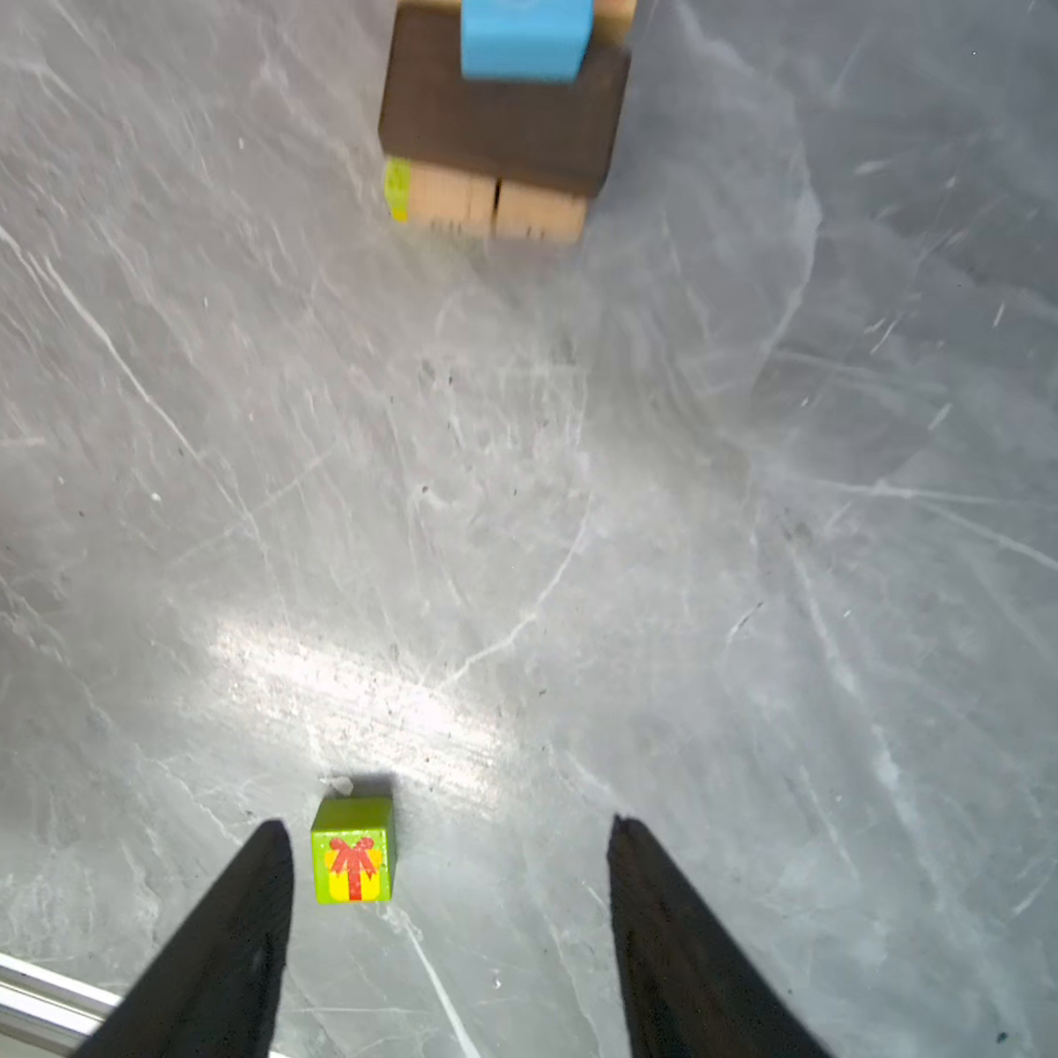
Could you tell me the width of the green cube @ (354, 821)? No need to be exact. 0.03 m
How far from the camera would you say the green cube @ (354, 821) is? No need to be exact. 0.23 m
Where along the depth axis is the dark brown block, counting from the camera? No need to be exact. 0.15 m
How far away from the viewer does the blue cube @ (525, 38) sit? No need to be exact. 0.13 m
